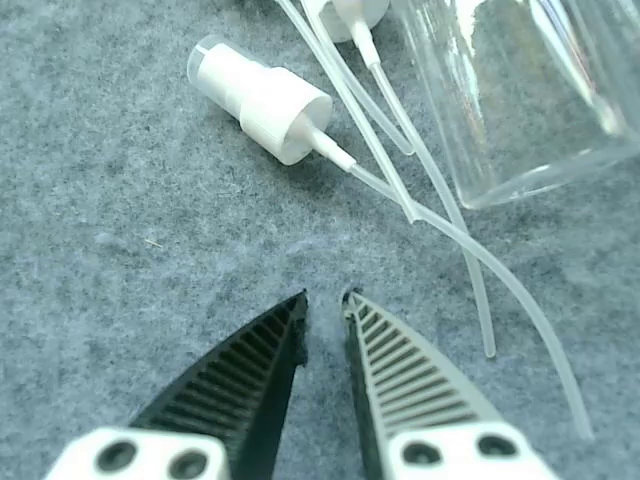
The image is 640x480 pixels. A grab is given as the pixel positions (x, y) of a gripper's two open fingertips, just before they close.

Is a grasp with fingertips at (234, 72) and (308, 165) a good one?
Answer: No

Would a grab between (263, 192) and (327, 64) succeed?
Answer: Yes

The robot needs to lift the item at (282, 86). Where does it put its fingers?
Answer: [[184, 72], [385, 183]]

